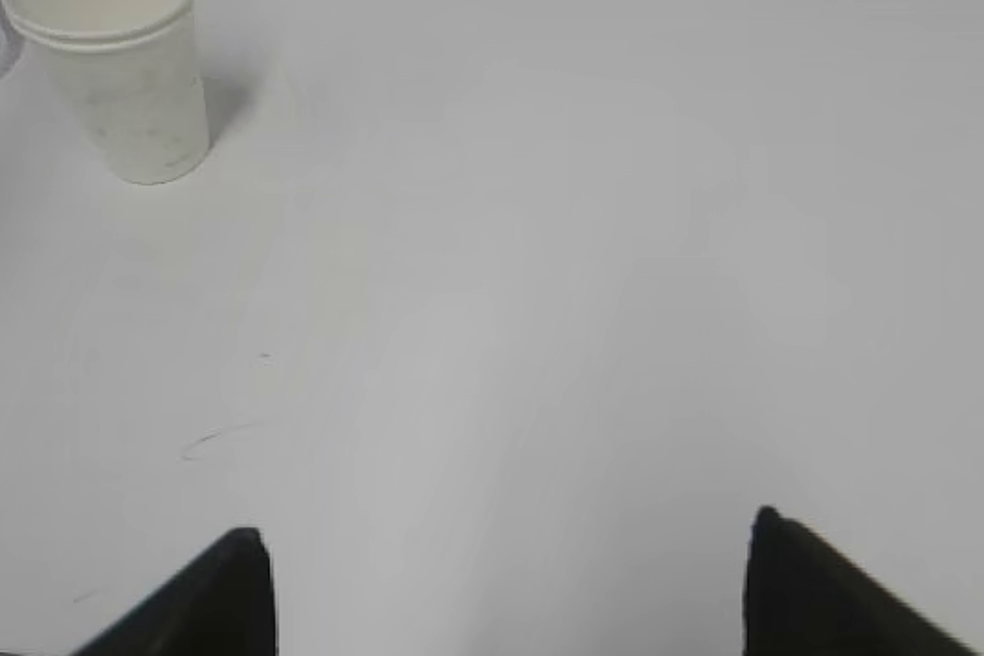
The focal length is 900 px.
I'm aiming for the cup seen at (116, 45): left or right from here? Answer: left
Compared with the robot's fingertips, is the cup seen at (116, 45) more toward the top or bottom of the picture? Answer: Top
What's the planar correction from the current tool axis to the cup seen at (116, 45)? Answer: Left by 16.2 centimeters, then up by 4.8 centimeters
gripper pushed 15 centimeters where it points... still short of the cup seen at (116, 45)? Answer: Yep
